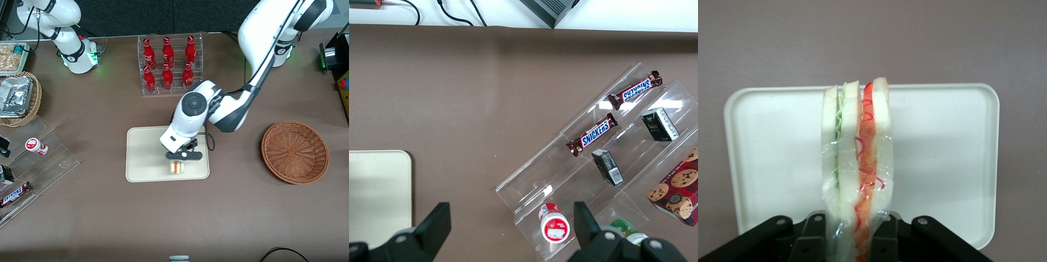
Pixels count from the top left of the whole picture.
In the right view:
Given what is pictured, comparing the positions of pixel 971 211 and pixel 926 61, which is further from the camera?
pixel 971 211

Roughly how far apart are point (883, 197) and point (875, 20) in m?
0.256

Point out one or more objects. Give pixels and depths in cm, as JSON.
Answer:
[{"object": "sandwich", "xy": [857, 164], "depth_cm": 11.5}, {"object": "tray", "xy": [943, 153], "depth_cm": 31.9}]

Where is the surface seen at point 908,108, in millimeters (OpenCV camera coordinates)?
(50, -37, 304)

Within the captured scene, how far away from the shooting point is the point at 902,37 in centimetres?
29.3

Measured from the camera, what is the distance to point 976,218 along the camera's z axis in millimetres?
341

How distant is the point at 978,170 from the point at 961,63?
167 mm

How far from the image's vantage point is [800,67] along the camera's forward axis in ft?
0.908

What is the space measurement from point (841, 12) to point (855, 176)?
24.8cm

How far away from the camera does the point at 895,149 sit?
0.307 m

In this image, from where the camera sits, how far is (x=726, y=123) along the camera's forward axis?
0.880 ft

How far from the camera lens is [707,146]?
0.270 metres

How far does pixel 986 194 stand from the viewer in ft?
1.110

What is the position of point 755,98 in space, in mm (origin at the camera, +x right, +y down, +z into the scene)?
(-153, -45, 270)

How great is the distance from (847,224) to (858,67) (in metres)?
0.227

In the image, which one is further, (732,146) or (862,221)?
(732,146)

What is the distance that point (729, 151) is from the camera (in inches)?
10.73

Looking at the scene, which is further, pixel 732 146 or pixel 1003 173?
pixel 1003 173
